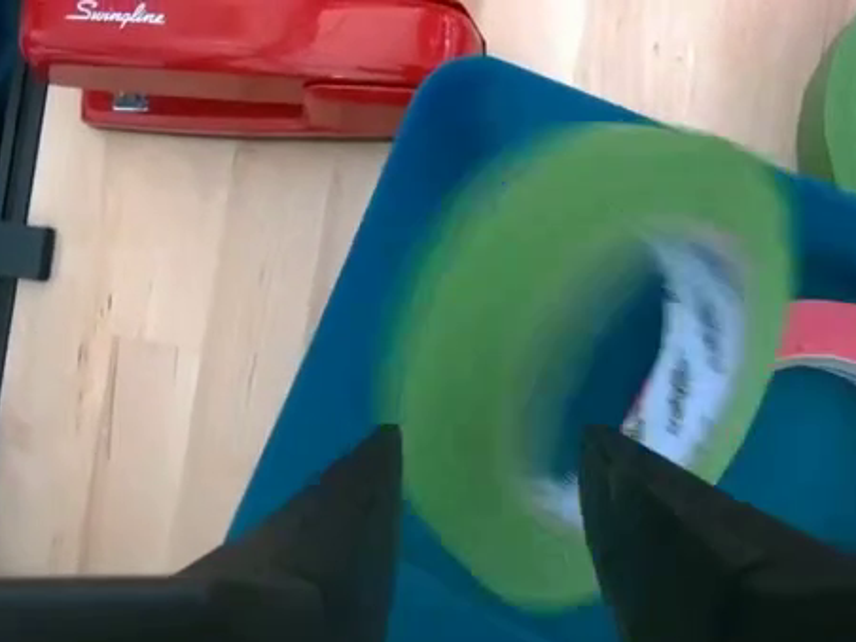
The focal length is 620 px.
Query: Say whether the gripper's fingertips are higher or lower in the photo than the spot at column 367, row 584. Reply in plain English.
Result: The gripper's fingertips are higher in the photo.
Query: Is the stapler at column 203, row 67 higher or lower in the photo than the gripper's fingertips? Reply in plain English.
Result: In the photo, the stapler at column 203, row 67 appears higher than the gripper's fingertips.
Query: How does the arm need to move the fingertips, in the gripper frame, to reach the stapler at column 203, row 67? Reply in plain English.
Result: Relative to the jaws and in their own frame, the stapler at column 203, row 67 is 9.5 cm left, 7.2 cm up and 14.6 cm forward.
